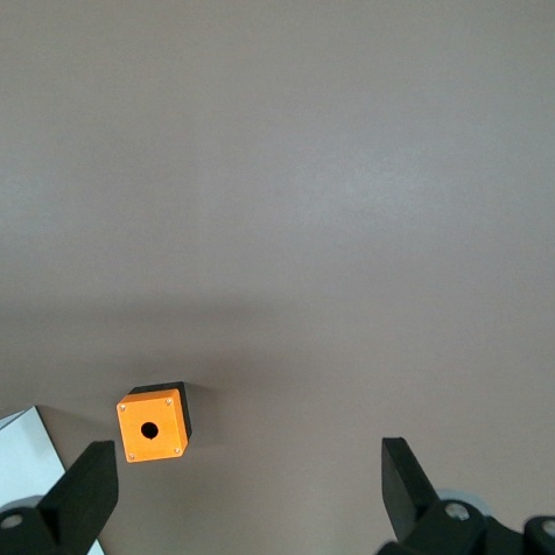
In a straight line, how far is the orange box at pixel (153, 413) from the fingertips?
From the fingertips, the distance to the orange box at pixel (153, 413) comes to 43.2 centimetres.
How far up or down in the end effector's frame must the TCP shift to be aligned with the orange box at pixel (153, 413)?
The gripper's vertical error to the orange box at pixel (153, 413), expressed in its own frame, is 14.8 centimetres down.
